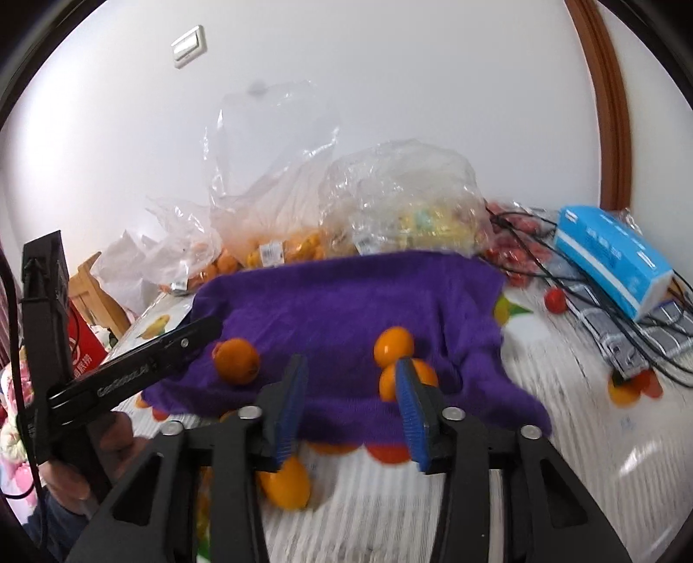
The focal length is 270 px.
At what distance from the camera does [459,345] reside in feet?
0.618

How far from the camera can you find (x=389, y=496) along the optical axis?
0.133m

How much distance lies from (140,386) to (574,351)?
31.7cm

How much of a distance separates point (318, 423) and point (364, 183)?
0.183 metres

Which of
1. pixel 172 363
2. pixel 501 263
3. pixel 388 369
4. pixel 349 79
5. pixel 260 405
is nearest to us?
pixel 260 405

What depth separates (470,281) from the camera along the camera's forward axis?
0.259 m

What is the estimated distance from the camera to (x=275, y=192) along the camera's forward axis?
0.324 meters

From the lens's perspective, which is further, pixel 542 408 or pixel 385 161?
pixel 385 161

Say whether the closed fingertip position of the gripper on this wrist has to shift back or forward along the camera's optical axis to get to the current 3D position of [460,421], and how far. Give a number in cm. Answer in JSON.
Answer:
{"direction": "back", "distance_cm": 5.5}

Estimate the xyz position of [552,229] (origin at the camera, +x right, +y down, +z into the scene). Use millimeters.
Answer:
(294, -96, 301)

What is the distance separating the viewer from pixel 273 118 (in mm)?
286

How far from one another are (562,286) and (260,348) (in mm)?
334

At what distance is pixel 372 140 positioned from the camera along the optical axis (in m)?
0.401

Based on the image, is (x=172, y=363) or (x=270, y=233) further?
(x=270, y=233)

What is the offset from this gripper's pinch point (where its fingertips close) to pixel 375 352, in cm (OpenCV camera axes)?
(1.8, 1.0, 8.2)

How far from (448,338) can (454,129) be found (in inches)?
14.17

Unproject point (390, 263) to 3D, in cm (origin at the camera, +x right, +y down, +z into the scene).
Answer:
(4.6, -3.8, 31.6)

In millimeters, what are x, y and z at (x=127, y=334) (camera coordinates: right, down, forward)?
(-428, 75, 370)

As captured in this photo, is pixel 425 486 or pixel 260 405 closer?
pixel 260 405

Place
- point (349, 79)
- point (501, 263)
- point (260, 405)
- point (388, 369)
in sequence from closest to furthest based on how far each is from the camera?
point (260, 405), point (388, 369), point (501, 263), point (349, 79)

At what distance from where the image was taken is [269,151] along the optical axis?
12.58 inches

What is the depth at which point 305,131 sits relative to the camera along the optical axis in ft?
0.949

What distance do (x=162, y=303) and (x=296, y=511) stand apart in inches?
18.77

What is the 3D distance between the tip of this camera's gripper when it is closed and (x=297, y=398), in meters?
0.043

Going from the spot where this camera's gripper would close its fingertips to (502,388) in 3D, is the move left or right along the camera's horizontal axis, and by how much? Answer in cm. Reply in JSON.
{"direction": "right", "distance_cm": 9.1}

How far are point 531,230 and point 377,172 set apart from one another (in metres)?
0.244

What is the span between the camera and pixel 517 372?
0.598 ft
